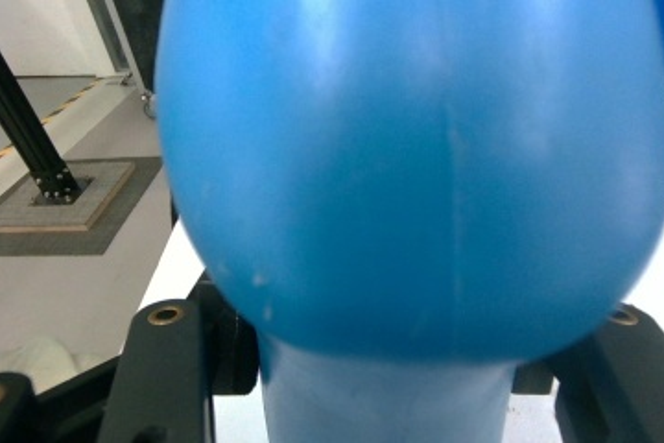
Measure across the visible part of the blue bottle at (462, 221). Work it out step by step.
Real span ~ 5.9 cm
Edges: (185, 221), (663, 221)
Span in pixels = 663 - 185 = 478 px
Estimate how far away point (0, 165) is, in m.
1.754
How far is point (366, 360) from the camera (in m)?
0.053
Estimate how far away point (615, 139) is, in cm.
4.2
